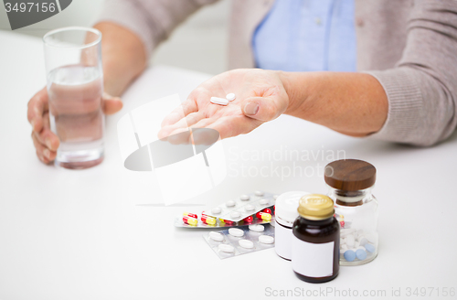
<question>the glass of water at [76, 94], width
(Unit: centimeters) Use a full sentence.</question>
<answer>The glass of water at [76, 94] is roughly 5.6 cm across.</answer>
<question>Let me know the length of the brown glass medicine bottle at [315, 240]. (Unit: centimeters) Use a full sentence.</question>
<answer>The maximum extent of the brown glass medicine bottle at [315, 240] is roughly 7.3 cm.</answer>
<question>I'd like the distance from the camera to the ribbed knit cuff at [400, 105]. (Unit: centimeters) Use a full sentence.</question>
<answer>The camera sees the ribbed knit cuff at [400, 105] at a depth of 80.3 cm.</answer>
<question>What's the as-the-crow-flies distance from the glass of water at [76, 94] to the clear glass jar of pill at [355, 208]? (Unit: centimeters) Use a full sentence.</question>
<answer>A straight line from the glass of water at [76, 94] to the clear glass jar of pill at [355, 208] would be 32.9 cm long.</answer>
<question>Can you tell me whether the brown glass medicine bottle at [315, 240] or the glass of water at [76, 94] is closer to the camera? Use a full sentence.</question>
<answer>Of the brown glass medicine bottle at [315, 240] and the glass of water at [76, 94], the lower depth value goes to the brown glass medicine bottle.</answer>
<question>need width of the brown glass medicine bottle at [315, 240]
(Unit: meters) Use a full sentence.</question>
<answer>The breadth of the brown glass medicine bottle at [315, 240] is about 0.039 m.</answer>
